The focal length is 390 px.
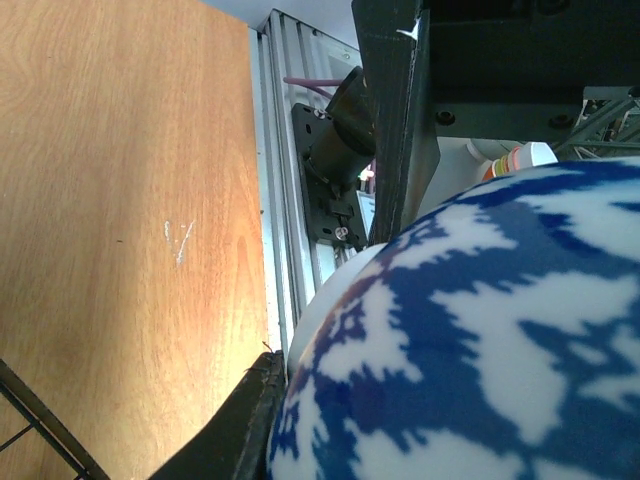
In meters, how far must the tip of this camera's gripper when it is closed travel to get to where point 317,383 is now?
0.040

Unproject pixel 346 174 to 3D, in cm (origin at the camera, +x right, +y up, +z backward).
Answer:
(3.2, 6.7, -42.2)

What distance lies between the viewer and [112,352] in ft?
0.838

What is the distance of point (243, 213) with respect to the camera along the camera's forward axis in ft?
1.219

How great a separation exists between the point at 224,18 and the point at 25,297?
1.427 ft

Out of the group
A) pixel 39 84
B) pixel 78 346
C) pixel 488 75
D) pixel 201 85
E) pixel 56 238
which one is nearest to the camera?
pixel 488 75

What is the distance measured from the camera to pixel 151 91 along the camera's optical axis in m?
0.387

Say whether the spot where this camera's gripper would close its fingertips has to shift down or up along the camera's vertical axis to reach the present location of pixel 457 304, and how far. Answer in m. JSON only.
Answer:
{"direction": "up", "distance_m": 0.026}

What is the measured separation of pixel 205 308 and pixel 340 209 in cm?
18.5

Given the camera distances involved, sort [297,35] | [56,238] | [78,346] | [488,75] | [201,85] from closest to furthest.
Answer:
1. [488,75]
2. [78,346]
3. [56,238]
4. [201,85]
5. [297,35]

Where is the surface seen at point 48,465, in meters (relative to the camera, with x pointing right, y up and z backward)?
(-0.146, -0.125, -0.212)

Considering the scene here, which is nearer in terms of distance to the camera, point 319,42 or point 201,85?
point 201,85

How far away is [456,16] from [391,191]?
0.066m

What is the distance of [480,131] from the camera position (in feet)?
0.490

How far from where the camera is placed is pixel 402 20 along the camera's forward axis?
0.102 meters

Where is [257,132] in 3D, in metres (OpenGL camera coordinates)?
(-0.067, 0.118, -0.440)

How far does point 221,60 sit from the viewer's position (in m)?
0.471

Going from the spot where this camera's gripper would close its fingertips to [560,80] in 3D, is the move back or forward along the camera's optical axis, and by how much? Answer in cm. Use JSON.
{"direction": "forward", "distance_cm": 3.1}

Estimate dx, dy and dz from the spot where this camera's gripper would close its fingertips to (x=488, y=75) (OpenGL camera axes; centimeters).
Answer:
(5.8, 8.9, -3.8)

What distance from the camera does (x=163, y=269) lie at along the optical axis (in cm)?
30.2

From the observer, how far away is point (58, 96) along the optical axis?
33.0 cm

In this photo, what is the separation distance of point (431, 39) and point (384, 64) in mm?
38

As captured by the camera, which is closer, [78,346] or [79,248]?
[78,346]

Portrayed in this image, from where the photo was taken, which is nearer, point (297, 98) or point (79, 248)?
point (79, 248)

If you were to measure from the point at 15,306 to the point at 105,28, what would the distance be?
303 mm

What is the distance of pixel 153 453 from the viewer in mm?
239

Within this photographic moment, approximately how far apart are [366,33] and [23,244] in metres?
0.268
